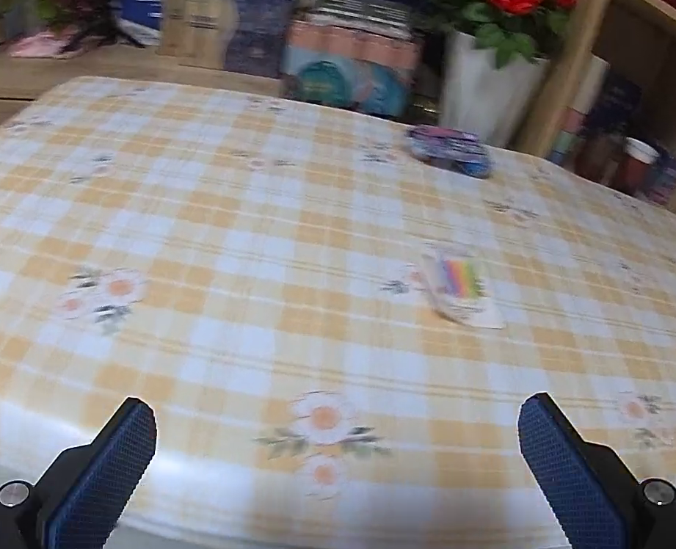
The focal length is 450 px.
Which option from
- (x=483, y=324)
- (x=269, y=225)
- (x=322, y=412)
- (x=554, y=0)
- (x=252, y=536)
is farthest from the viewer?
(x=554, y=0)

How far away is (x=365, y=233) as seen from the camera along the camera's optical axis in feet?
1.369

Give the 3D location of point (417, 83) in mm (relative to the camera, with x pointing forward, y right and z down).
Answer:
(862, 164, -392)

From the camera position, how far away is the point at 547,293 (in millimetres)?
411

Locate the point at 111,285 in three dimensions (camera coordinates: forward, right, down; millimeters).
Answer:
(301, -166, 9)

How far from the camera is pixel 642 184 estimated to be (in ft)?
2.686

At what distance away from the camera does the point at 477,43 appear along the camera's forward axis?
55.2 centimetres

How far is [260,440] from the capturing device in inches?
9.55

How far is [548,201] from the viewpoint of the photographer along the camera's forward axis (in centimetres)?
57.7

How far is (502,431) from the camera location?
28.0 cm

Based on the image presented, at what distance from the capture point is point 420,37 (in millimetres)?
659

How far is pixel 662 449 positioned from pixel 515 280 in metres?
0.215

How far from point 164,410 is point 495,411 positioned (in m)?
0.217

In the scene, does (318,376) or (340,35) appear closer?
(318,376)

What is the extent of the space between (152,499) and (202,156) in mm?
361

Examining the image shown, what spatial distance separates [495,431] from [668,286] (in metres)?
0.408

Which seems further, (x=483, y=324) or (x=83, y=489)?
(x=483, y=324)

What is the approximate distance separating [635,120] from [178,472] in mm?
1170

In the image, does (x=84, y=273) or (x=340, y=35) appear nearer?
(x=84, y=273)

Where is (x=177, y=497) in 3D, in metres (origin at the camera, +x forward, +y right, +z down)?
(0.214, -0.087, 0.121)

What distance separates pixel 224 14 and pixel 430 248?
0.617m

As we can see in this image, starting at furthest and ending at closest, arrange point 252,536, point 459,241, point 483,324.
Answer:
point 459,241, point 483,324, point 252,536

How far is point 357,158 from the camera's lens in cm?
53.4
